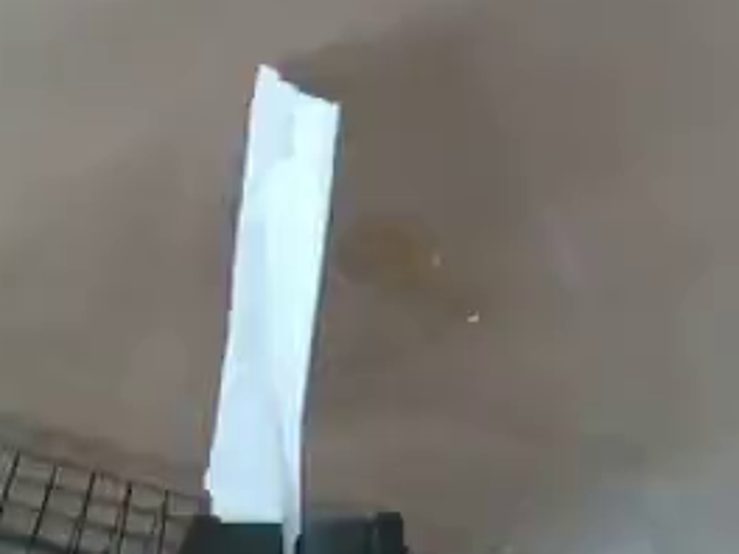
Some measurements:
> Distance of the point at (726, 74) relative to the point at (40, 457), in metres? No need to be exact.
0.26 metres.
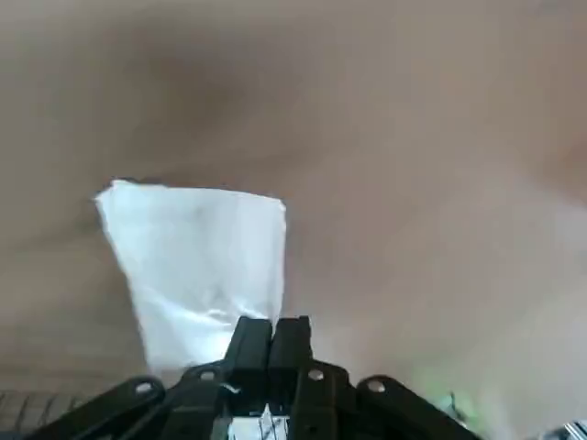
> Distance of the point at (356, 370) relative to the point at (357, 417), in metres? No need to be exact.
0.27 metres.
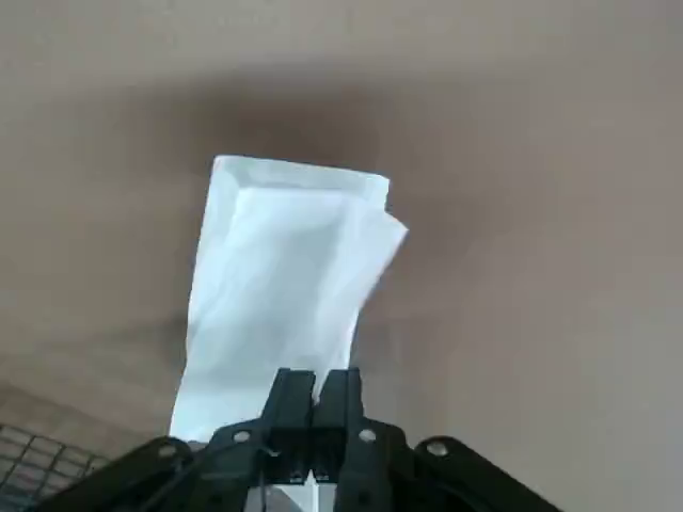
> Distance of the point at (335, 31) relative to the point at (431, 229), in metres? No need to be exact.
0.08 metres.
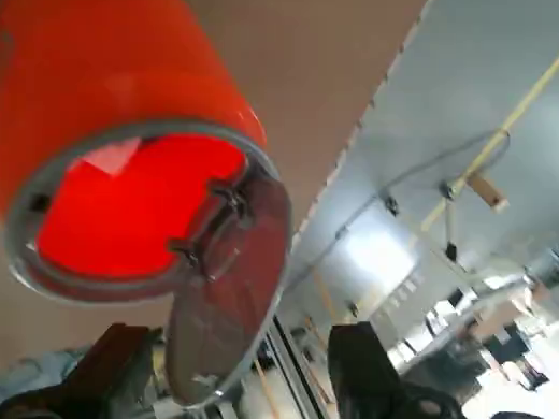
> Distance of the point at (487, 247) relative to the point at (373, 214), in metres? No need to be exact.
1.84 metres.
